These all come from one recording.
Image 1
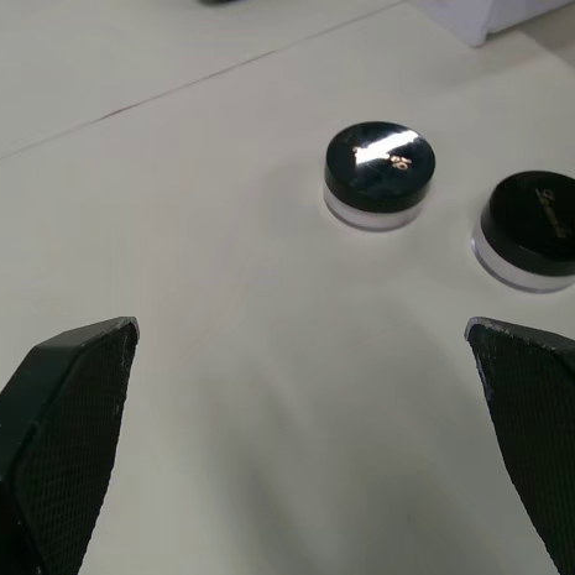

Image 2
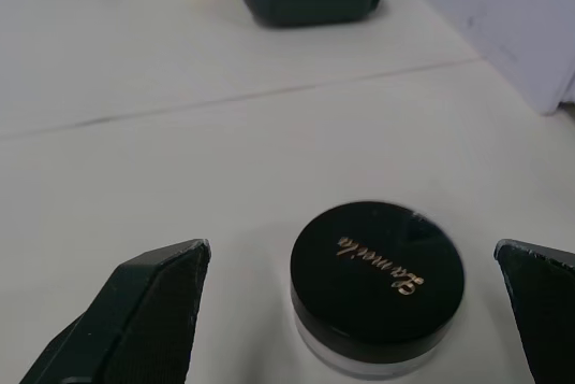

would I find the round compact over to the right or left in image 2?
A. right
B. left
A.
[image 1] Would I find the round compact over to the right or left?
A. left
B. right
B.
